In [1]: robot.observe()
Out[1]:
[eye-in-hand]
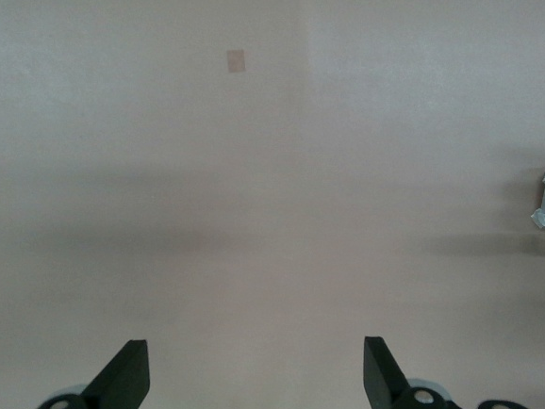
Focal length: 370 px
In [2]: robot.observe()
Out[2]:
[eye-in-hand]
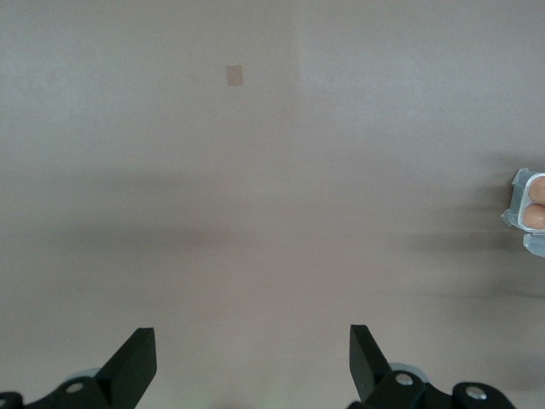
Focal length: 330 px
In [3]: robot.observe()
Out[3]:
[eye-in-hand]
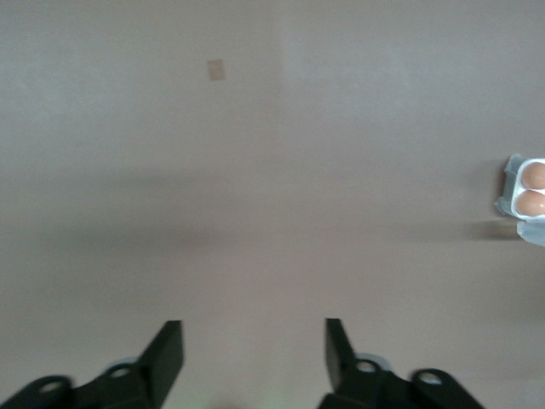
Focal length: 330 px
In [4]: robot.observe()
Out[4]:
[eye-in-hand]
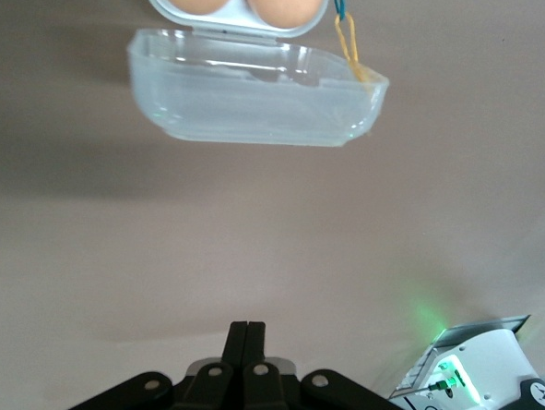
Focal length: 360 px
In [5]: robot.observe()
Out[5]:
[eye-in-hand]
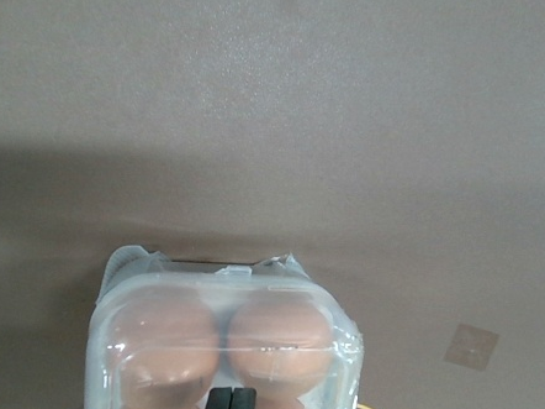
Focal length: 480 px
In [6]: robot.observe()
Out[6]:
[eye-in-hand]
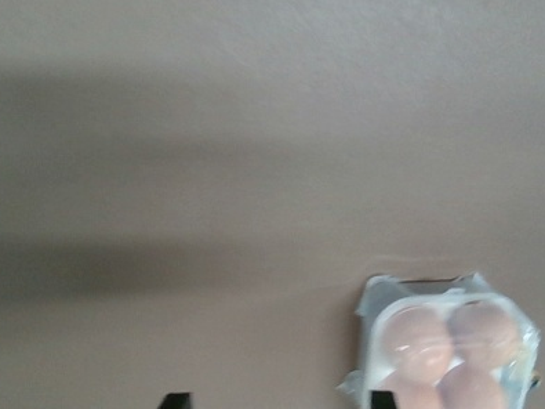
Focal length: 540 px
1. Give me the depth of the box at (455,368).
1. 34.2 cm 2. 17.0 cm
1
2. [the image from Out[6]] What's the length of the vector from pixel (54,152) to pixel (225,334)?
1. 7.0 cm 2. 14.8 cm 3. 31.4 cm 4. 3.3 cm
2
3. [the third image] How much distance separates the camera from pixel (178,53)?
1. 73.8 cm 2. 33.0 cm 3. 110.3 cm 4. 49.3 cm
4
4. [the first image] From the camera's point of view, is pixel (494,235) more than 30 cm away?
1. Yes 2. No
1
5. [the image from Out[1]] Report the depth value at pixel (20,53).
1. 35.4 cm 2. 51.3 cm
2
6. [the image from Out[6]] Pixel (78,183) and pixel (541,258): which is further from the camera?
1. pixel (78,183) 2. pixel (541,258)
2
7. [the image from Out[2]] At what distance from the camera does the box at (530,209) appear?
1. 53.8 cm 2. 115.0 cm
1
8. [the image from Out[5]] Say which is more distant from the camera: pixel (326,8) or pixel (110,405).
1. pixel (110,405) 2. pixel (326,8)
2
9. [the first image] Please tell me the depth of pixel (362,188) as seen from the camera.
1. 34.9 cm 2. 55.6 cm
2
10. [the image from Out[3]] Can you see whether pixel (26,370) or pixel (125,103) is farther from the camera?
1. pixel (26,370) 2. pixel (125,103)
1
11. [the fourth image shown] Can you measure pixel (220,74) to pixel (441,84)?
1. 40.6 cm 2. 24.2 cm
2
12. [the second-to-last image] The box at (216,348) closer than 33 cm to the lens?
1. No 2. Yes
2
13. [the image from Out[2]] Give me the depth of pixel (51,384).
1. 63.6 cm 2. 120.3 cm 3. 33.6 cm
1
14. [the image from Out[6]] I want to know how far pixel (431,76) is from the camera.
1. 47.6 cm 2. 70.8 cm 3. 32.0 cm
3
